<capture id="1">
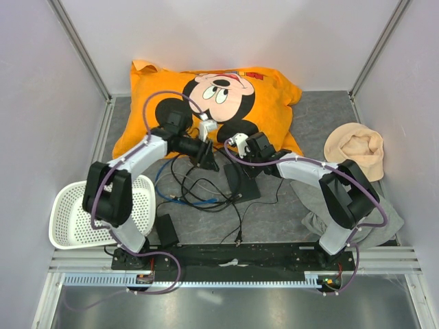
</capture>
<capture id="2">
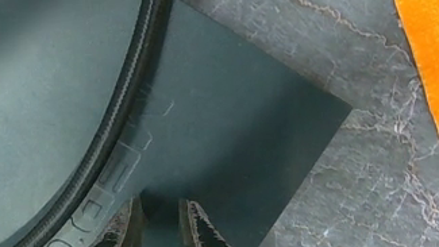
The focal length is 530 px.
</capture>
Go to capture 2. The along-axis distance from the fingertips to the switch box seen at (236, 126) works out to 18 millimetres.
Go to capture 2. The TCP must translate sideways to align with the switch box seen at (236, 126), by 22 millimetres to the right.
